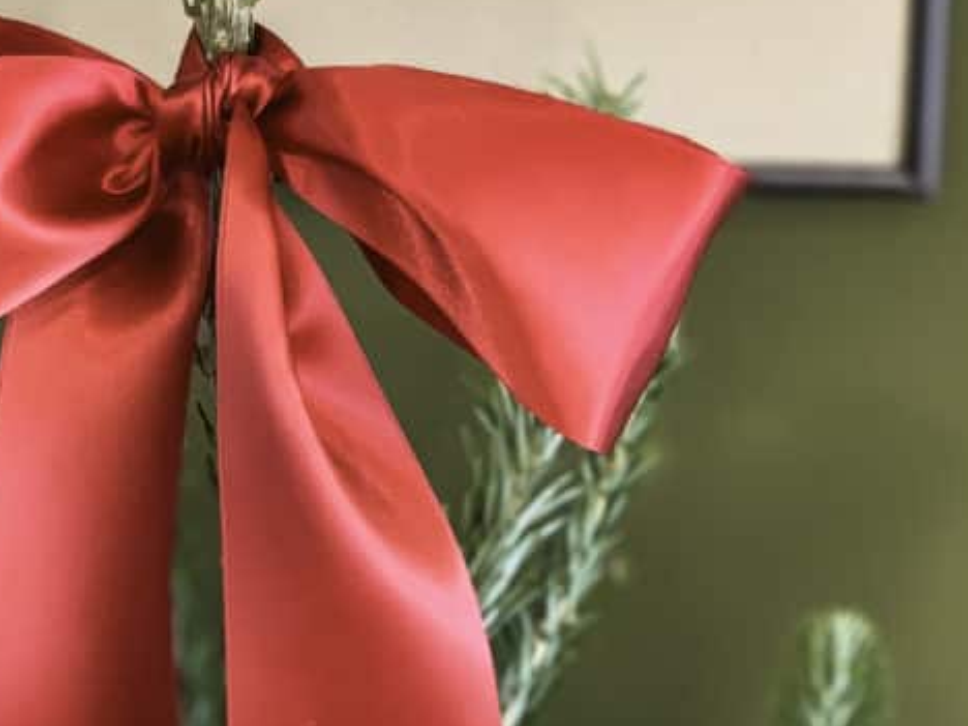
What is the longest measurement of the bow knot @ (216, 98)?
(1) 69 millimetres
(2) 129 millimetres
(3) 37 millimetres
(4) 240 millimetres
(3)
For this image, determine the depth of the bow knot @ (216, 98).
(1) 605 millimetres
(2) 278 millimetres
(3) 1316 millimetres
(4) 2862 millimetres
(1)
